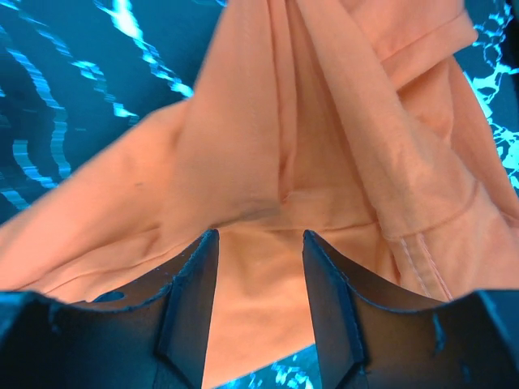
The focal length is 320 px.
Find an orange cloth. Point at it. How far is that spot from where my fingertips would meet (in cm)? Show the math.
Where the fingertips would meet: at (258, 239), depth: about 14.9 cm
Orange cloth: at (332, 121), depth: about 15.2 cm
Ahead = object depth - fingertip depth = 15.2 - 14.9 = 0.3 cm
Right of the fingertips: about 3.5 cm
Down from the fingertips: about -5.6 cm
Total distance = sqrt(ahead^2 + right^2 + down^2) = sqrt(0.3^2 + 3.5^2 + (-5.6)^2) = 6.6 cm
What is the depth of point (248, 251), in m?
0.179
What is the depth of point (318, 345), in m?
0.115
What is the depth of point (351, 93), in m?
0.124
